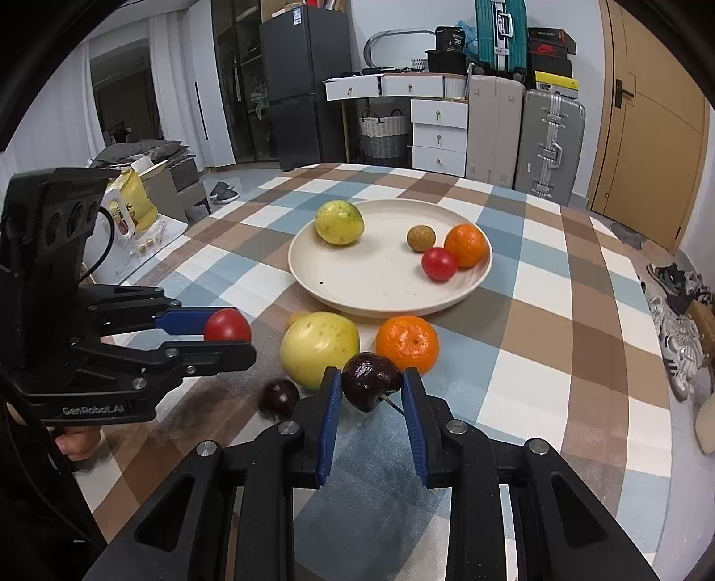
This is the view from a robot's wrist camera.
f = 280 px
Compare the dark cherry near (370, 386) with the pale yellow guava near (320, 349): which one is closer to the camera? Should be the dark cherry.
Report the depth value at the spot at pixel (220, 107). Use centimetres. The camera is 192.7 centimetres from the spot at pixel (220, 107).
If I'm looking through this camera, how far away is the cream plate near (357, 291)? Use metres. The cream plate near (357, 291) sits about 0.236 metres away.
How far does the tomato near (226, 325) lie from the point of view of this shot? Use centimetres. About 14.6 centimetres from the camera.
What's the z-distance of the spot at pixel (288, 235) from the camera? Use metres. Roughly 0.333 metres.
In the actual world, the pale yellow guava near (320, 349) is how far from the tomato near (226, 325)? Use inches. About 2.3 inches apart.
